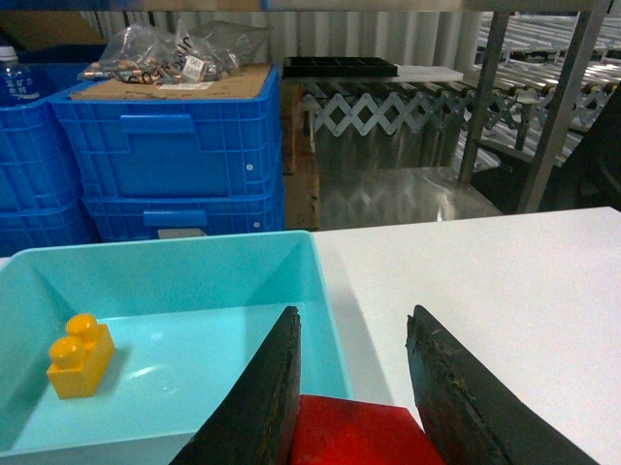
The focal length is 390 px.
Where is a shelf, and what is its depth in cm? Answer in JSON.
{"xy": [482, 97], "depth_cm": 130.7}
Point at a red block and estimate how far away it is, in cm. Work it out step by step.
Location: (354, 434)
Opposite edges: (295, 430), (422, 430)
Size in pixels = 422 - 295 = 127 px
Actual size ≈ 2.6 cm
Distance = focal length · actual size / size in pixels = 390 · 2.6 / 127 = 8.0 cm
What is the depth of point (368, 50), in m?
2.01
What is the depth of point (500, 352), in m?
0.44
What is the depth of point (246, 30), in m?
0.87
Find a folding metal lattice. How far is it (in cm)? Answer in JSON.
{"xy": [388, 108], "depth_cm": 153.3}
